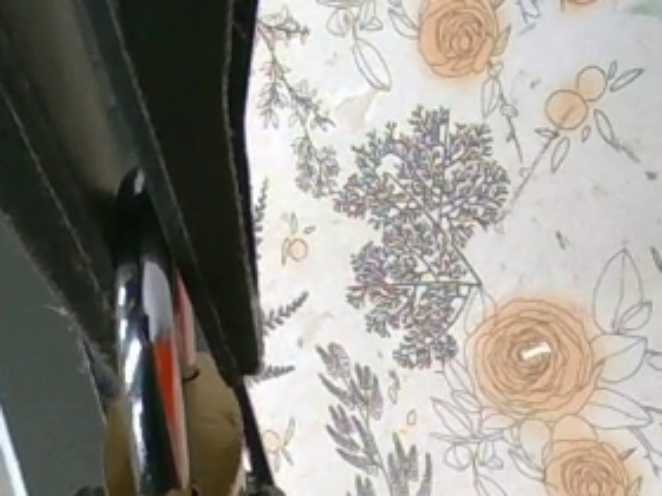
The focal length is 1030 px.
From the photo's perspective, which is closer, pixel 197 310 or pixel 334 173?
pixel 197 310

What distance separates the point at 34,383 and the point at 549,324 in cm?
22.3

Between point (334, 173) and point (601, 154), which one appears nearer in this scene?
point (601, 154)

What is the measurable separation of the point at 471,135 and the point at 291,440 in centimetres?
12.7

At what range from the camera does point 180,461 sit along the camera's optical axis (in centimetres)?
10.9

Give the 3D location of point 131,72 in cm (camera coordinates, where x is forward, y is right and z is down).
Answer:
(9.0, -1.8, -1.5)

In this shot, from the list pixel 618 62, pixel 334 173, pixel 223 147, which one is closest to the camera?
pixel 223 147

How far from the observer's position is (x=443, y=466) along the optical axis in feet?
1.15

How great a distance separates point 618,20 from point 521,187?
5.5cm

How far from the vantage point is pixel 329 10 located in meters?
0.36

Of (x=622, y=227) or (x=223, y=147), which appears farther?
(x=622, y=227)

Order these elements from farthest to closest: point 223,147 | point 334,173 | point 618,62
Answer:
point 334,173
point 618,62
point 223,147

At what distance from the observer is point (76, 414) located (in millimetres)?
421

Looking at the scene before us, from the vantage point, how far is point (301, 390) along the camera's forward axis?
1.231 ft

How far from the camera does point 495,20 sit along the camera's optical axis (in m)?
0.34

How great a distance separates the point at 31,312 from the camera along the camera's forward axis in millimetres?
428

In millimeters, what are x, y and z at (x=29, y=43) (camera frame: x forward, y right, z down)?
(90, -27, -18)

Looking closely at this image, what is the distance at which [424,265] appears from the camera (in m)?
0.35

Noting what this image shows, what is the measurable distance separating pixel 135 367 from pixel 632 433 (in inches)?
9.69

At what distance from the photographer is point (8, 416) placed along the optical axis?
0.44m

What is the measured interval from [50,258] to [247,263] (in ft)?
0.07

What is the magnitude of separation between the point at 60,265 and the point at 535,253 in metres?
0.25

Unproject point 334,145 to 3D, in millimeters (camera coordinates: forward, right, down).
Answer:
(363, 0, -35)
